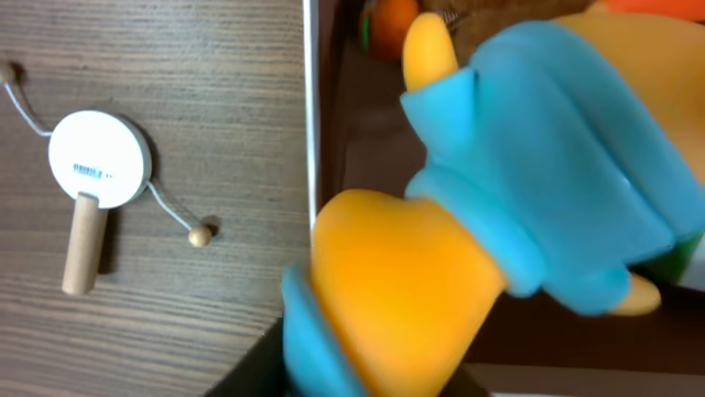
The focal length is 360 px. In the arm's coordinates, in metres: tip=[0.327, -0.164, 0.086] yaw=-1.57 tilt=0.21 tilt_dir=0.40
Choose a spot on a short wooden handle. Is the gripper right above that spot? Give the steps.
Short wooden handle: at (89, 216)
Where the gripper would land: (366, 216)
Offset right in the picture ≈ -0.146 m
Offset up in the picture ≈ -0.002 m
Picture right, in the arm's axes = (cos(yaw), sin(yaw)) = (cos(-1.57), sin(-1.57)) = (0.001, -1.000)
Picture up, in the arm's axes = (-sin(yaw), cos(yaw)) = (1.000, 0.001)
Move = offset right × picture right + offset up × picture up = -0.146 × (0.001, -1.000) + (-0.002) × (1.000, 0.001) = (-0.002, 0.146) m
Goal = tip + move = (0.327, -0.164) + (-0.002, 0.146) = (0.325, -0.018) m
Distance to move = √((-0.002)² + 0.146²) = 0.146 m
Lined up (within 0.02 m)? 0.146 ≥ 0.02, so no
